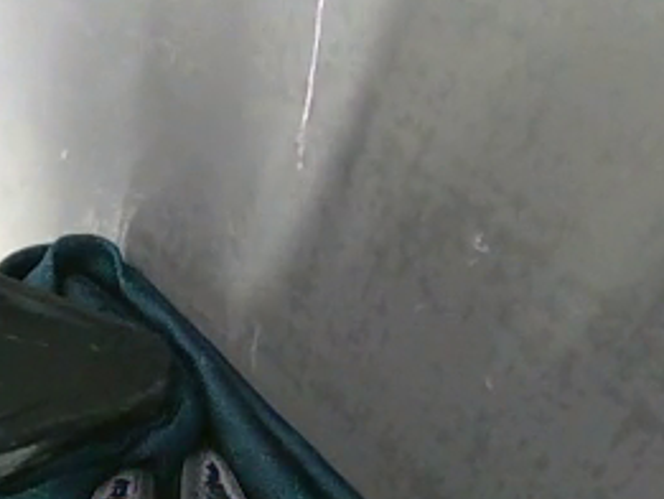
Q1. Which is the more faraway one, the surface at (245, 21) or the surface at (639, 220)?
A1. the surface at (245, 21)

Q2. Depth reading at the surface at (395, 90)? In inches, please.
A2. roughly 4.2 inches

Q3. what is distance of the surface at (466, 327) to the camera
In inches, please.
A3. roughly 4.3 inches

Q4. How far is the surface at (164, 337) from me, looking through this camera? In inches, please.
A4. roughly 5.5 inches

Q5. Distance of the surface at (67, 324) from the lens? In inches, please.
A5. roughly 5.0 inches

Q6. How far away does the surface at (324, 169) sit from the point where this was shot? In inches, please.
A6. roughly 4.6 inches

